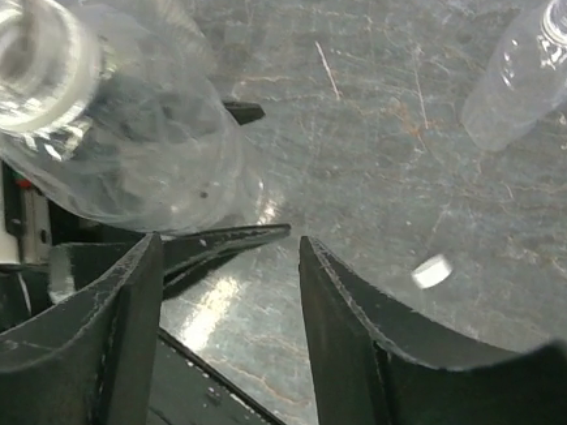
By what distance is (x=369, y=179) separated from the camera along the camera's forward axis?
0.498m

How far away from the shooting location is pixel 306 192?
1.661 feet

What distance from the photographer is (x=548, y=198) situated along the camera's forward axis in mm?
471

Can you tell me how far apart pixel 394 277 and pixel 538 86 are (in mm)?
216

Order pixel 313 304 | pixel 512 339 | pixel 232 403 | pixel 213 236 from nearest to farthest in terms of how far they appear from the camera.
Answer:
pixel 313 304, pixel 213 236, pixel 512 339, pixel 232 403

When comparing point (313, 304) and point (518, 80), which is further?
point (518, 80)

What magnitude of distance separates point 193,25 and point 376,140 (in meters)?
0.208

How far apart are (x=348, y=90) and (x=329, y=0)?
102 mm

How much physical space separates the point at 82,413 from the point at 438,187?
454mm

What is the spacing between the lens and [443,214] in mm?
484

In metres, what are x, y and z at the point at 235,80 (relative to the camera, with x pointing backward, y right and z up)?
(-0.532, -0.051, 0.141)

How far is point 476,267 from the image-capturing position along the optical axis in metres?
0.474

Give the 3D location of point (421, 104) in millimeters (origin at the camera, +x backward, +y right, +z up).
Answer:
(-497, 132, 104)

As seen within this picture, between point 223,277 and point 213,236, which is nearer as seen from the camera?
point 213,236

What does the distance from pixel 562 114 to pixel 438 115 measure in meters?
0.106

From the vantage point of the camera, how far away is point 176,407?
50.2 cm

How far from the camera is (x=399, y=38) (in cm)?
50.8

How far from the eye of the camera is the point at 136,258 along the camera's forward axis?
121 millimetres

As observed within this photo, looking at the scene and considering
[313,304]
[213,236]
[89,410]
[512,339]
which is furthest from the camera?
[512,339]

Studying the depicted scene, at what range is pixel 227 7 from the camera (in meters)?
0.543

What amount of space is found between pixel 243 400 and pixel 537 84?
0.366 metres

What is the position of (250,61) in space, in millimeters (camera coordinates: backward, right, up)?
(-531, -35, 160)

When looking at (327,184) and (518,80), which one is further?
(327,184)
